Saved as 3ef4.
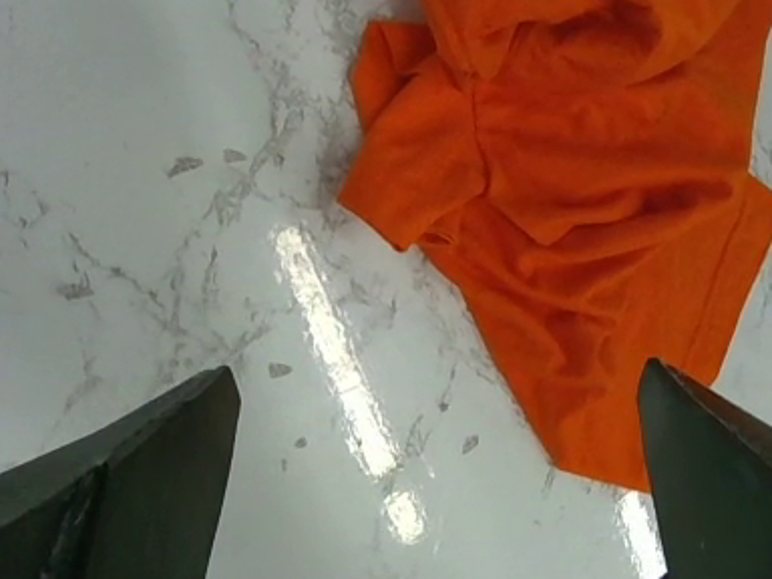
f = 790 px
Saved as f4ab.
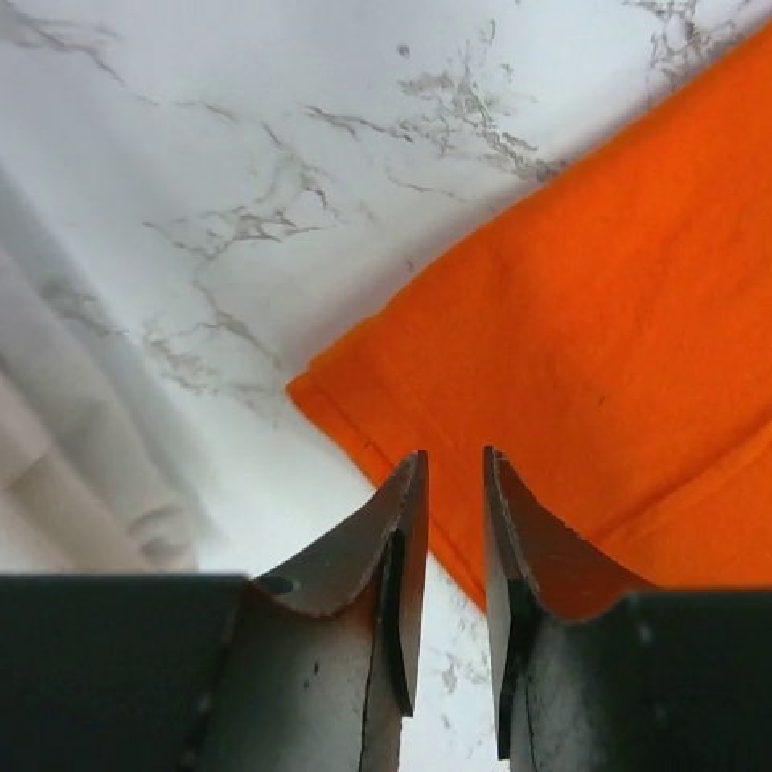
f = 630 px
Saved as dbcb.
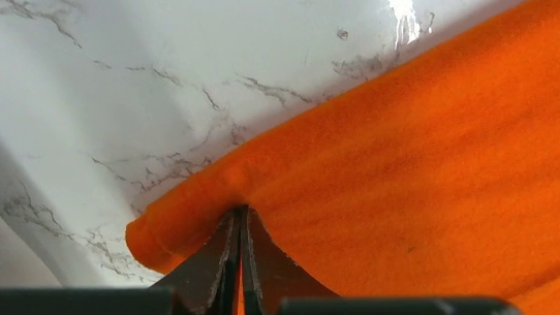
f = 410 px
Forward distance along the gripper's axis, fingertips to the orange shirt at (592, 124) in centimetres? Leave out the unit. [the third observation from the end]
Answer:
22.0
